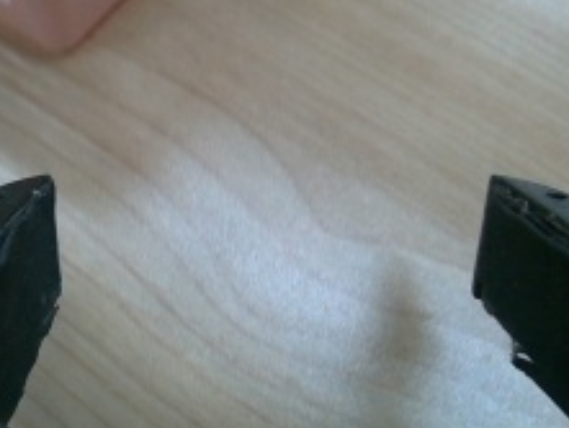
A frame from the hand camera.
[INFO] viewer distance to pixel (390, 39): 6 inches.
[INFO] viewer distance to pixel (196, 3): 6 inches.
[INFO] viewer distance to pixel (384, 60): 6 inches.
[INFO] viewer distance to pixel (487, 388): 5 inches.
